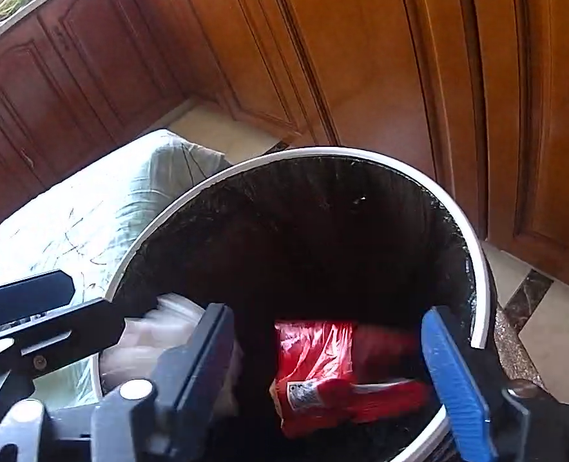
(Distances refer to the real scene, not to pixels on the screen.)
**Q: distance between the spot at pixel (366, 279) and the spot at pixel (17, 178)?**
150.2 cm

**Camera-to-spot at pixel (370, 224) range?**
23.4 cm

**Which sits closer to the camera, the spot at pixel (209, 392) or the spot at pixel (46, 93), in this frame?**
The spot at pixel (209, 392)

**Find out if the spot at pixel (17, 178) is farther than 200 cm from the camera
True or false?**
False

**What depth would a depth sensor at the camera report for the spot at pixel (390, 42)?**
49.2 cm

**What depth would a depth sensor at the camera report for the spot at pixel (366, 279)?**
26.4 cm

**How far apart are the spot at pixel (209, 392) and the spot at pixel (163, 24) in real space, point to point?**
135.5 cm

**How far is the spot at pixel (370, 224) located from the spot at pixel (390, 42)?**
37.6 cm

